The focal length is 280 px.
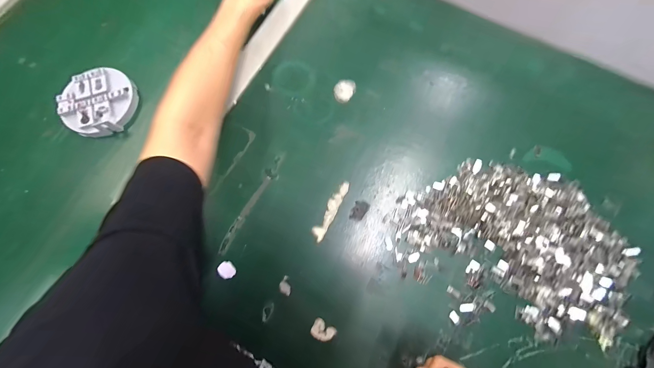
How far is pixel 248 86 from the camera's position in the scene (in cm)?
39.9

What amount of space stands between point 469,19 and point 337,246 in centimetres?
41.3

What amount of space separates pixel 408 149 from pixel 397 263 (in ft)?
0.50

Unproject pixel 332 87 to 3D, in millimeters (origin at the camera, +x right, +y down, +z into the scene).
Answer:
(8, -139, 396)

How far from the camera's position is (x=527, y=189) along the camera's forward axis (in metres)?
0.34

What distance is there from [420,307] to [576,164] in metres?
0.28

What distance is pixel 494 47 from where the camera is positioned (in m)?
0.41

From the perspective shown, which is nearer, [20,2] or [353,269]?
[353,269]

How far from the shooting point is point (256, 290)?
342 mm

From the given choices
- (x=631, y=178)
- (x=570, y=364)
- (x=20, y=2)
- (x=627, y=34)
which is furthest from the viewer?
(x=20, y=2)

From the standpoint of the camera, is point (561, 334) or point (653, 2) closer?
point (561, 334)

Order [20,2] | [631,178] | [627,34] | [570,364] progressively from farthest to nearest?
[20,2] → [627,34] → [631,178] → [570,364]

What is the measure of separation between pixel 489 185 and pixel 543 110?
0.455ft

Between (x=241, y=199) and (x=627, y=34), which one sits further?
(x=627, y=34)

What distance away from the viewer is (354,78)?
40.1 cm

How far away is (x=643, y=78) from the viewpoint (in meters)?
0.42

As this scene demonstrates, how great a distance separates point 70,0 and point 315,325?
24.35 inches

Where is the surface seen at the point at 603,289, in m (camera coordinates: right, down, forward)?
(0.315, 0.121, 0.314)

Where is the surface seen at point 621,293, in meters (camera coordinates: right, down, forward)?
(0.340, 0.126, 0.318)

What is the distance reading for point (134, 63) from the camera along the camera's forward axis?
44.4 centimetres

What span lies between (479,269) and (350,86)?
293 millimetres

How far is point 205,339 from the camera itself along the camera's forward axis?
1.027 ft

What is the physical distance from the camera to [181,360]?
0.974 ft
